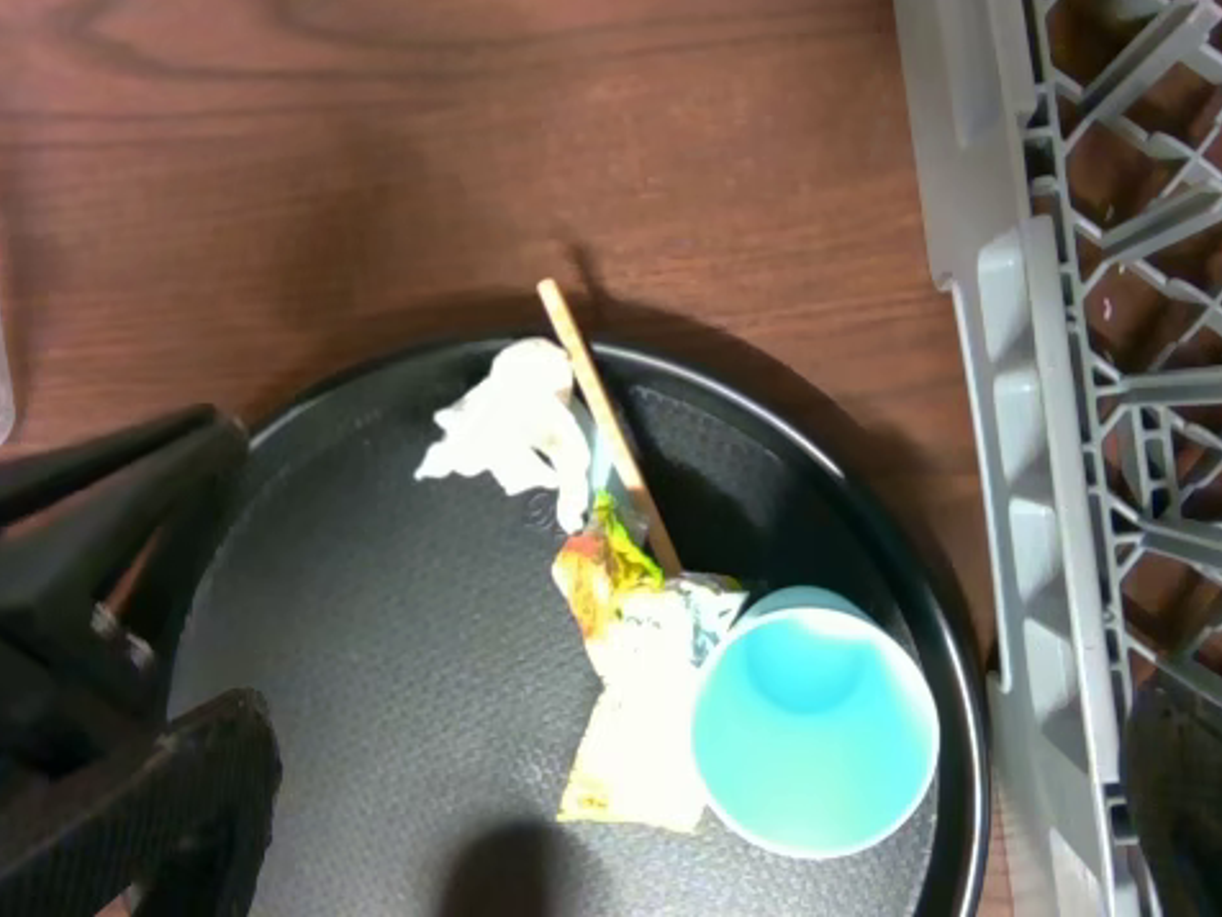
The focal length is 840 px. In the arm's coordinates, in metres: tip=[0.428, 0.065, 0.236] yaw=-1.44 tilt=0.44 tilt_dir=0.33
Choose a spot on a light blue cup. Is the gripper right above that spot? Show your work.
Light blue cup: at (817, 723)
Going straight down, the gripper lands at: (757, 539)
Error right in the image ≈ 0.023 m
Error up in the image ≈ -0.068 m
Image right, in the arm's axes = (cos(yaw), sin(yaw)) = (cos(-1.44), sin(-1.44)) = (0.130, -0.991)
Image up, in the arm's axes = (-sin(yaw), cos(yaw)) = (0.991, 0.130)
Move = error right × image right + error up × image up = 0.023 × (0.130, -0.991) + (-0.068) × (0.991, 0.130) = (-0.064, -0.032) m
New position = tip + move = (0.428, 0.065) + (-0.064, -0.032) = (0.364, 0.033) m
Length of the move = √((-0.064)² + (-0.032)²) = 0.072 m
Lined up (within 0.02 m)? 0.072 ≥ 0.02, so no
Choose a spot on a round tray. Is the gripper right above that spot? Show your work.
Round tray: at (378, 604)
Going straight down, the gripper lands at: (757, 539)
Error right in the image ≈ -0.159 m
Error up in the image ≈ -0.029 m
Image right, in the arm's axes = (cos(yaw), sin(yaw)) = (cos(-1.44), sin(-1.44)) = (0.130, -0.991)
Image up, in the arm's axes = (-sin(yaw), cos(yaw)) = (0.991, 0.130)
Move = error right × image right + error up × image up = -0.159 × (0.130, -0.991) + (-0.029) × (0.991, 0.130) = (-0.049, 0.154) m
New position = tip + move = (0.428, 0.065) + (-0.049, 0.154) = (0.379, 0.219) m
Length of the move = √((-0.049)² + 0.154²) = 0.162 m
Lined up (within 0.02 m)? 0.162 ≥ 0.02, so no
